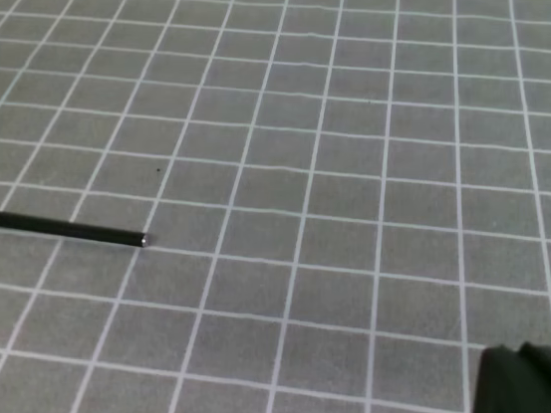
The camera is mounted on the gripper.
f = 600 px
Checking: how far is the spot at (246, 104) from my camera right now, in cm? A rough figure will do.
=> 47 cm
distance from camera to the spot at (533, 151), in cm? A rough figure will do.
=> 43 cm
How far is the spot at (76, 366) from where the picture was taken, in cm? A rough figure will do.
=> 33 cm
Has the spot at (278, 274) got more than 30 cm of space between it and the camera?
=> Yes
